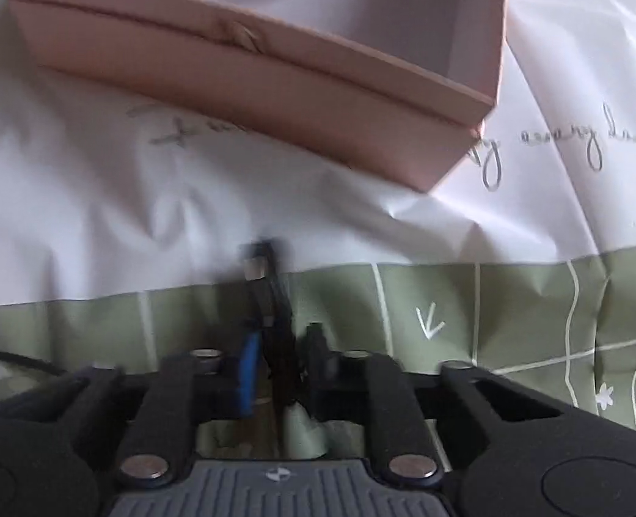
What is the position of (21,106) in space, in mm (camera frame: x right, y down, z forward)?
(-146, -74, 182)

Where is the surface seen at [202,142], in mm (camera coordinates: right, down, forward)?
(-48, -49, 183)

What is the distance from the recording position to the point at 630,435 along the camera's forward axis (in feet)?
0.192

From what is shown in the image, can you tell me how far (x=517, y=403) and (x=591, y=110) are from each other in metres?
0.212

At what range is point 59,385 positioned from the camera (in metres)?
0.075

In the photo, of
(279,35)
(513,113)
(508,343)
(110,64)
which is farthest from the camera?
(513,113)

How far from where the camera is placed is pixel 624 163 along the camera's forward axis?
0.682ft

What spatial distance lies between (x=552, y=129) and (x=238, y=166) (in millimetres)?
162

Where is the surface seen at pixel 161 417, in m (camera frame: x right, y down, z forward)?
(-0.025, 0.027, 0.069)

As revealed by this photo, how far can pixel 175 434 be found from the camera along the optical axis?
2.54 inches

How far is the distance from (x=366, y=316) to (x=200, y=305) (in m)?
0.066

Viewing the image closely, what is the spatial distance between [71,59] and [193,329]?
13.4 cm

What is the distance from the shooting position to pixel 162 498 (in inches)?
1.99

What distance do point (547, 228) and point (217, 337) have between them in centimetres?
15.4

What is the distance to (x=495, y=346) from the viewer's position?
0.190 metres

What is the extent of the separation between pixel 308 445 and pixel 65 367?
0.100 metres

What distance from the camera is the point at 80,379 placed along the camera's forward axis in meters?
0.079

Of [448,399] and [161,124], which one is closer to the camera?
[448,399]

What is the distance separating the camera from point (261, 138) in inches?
7.34

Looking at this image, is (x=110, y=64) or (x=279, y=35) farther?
(x=110, y=64)

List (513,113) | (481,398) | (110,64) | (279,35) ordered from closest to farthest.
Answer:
(481,398) → (279,35) → (110,64) → (513,113)

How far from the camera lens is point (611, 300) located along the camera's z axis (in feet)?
0.617

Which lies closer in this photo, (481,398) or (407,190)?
(481,398)
